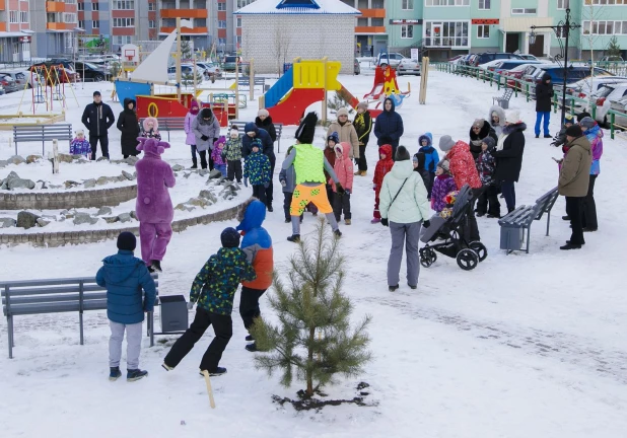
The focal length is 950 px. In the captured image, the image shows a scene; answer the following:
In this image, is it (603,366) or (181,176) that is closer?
(603,366)

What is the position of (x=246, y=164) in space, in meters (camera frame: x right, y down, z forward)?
(-0.96, -0.77, 13.62)

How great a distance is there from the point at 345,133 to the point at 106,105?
4.91 meters

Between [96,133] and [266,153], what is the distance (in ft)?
16.2

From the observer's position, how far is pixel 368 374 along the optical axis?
24.7 feet

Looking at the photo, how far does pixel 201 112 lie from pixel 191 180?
1.34 meters

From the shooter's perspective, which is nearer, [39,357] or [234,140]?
[39,357]

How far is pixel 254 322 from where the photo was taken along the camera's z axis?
7.16 meters

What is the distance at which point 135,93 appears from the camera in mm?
27766

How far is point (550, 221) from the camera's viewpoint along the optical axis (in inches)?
531

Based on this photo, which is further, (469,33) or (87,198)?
(469,33)

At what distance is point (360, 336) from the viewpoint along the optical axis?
693 cm

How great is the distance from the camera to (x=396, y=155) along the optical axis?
32.9 feet

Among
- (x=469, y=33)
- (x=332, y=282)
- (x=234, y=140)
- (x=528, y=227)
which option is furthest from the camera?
(x=469, y=33)

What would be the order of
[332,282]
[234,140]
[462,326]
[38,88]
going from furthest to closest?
[38,88] → [234,140] → [462,326] → [332,282]

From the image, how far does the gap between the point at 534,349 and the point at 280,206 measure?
6.95 meters

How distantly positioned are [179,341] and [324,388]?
46.5 inches

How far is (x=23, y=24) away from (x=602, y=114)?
62.9 meters

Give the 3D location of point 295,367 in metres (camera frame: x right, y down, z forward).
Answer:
(-0.13, 1.09, 7.01)

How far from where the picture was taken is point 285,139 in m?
21.9

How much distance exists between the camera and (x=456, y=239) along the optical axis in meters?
11.1

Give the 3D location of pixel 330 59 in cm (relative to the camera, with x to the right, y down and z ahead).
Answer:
(87, -828, 4941)

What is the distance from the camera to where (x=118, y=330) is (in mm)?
7324
